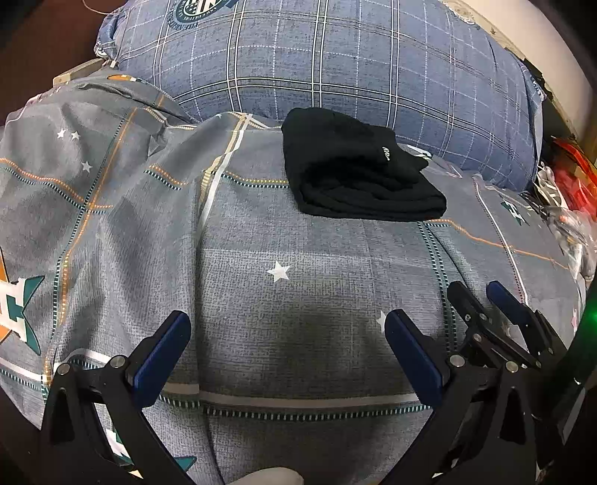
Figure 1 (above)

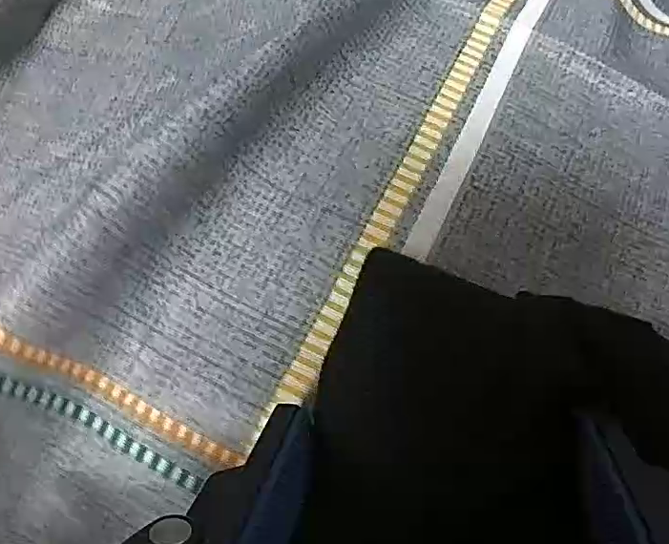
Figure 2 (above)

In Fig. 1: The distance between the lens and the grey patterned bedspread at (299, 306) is 15 centimeters.
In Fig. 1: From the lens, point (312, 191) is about 19 centimeters away.
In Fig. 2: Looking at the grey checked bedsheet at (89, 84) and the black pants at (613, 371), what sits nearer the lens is the black pants.
